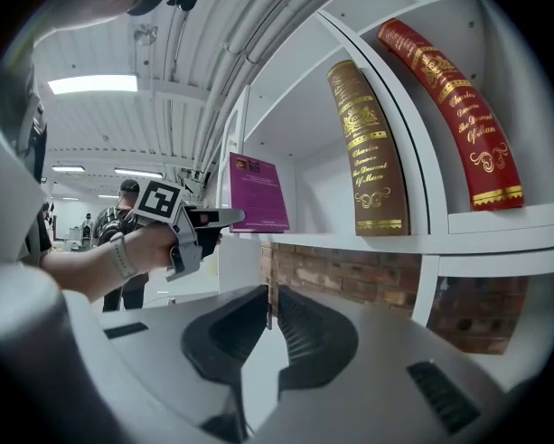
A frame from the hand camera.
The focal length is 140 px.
Question: What's the depth to pixel (165, 220)?
Answer: Close to 16.5 cm.

Question: From where the camera is, is pixel (173, 165) the more distant one compared to pixel (357, 163)? Reply YES or NO.
Answer: YES

Question: Depth reading at pixel (205, 165)?
Answer: I'd estimate 226.5 cm.

Question: how far away is pixel (295, 297) from the camera in this shot
Answer: 8.6 cm from the camera.

Question: What's the camera's distance to pixel (198, 163)?
Answer: Depth: 222.2 cm.

Question: How far would I have to move to get from pixel (357, 163) to pixel (173, 165) in a straight line?
Answer: They're about 346.6 cm apart.

Question: How far is pixel (385, 160) from me, looking through this camera?
Answer: The depth is 9.3 cm.

Question: Estimate the true distance between pixel (165, 220) and pixel (295, 297).
Answer: My estimate is 19.8 cm.

